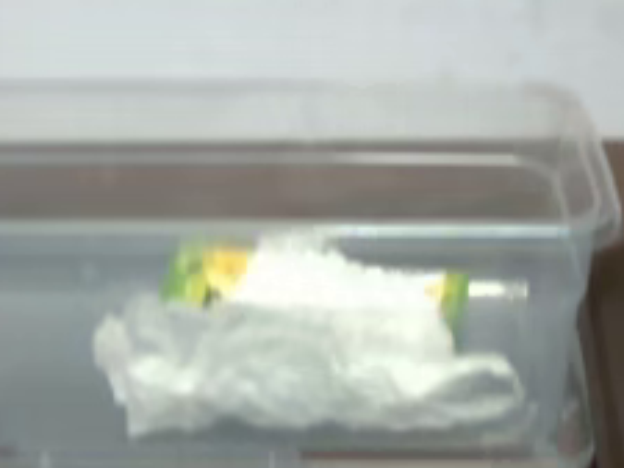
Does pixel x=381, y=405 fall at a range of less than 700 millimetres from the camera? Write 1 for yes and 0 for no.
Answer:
1
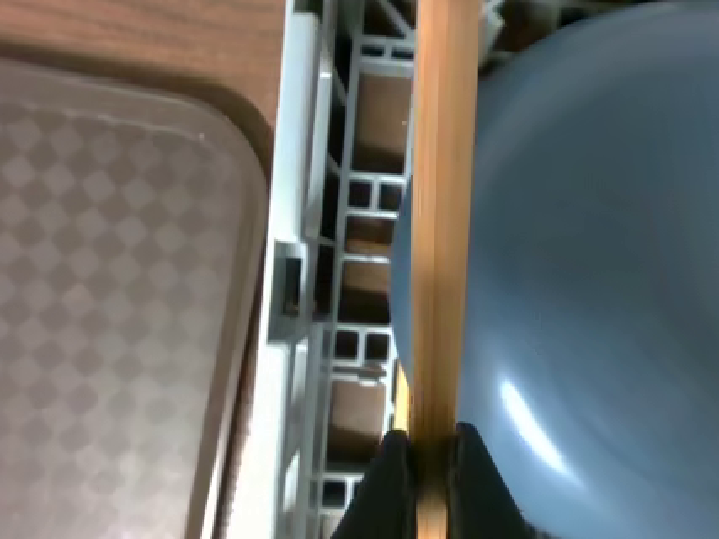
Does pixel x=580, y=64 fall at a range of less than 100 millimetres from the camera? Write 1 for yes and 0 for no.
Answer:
0
